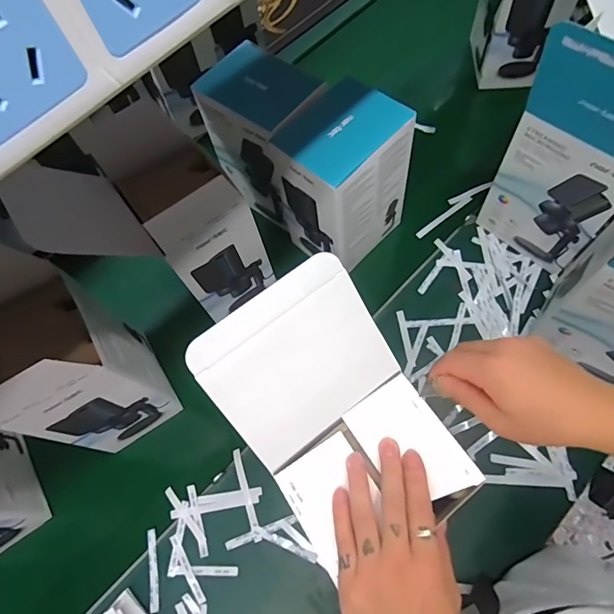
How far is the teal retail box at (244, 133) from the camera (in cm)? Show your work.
Edges: (289, 63), (249, 206)
Physical size: about 22.5 cm
Size in the image = sqrt((289 - 249)^2 + (206 - 63)^2) = 148 px
Focal length: about 440 px
Depth = focal length * physical size / size in the image = 440 * 22.5 / 148 = 66.9 cm
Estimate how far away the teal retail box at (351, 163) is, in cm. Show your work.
Edges: (348, 78), (348, 271)
Physical size: about 27.5 cm
Size in the image = 271 - 78 = 193 px
Depth = focal length * physical size / size in the image = 440 * 27.5 / 193 = 62.7 cm
